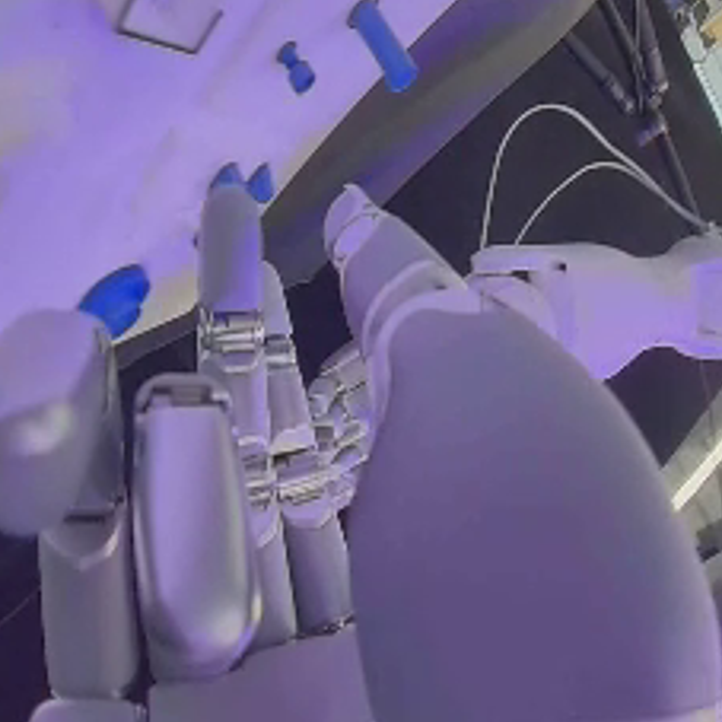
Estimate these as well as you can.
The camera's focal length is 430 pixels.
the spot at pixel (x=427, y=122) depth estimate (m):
0.507
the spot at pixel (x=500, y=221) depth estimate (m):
0.716
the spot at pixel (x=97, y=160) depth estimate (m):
0.167
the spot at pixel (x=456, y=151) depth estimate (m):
0.692
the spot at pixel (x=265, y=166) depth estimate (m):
0.286
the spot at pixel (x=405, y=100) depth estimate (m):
0.390
